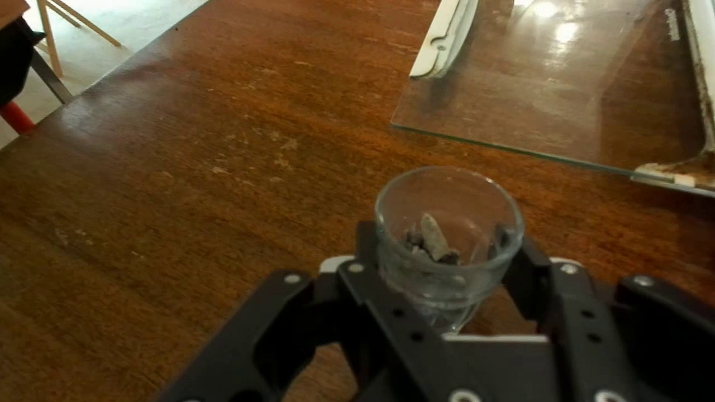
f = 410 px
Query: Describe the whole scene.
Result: A black gripper is around a small clear cup with some greyish bits inside, above a worn brown wooden tabletop. A flat glass panel with white edging lies on the table behind it, at the upper right. Part of a pale floor and some light wooden legs can be seen at the upper left.
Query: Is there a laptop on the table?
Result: No, there isn't one.
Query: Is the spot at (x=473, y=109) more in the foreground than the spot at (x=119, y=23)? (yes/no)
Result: Yes
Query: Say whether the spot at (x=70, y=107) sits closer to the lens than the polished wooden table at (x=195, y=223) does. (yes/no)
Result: No
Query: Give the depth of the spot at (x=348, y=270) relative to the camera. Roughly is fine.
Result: 12 cm
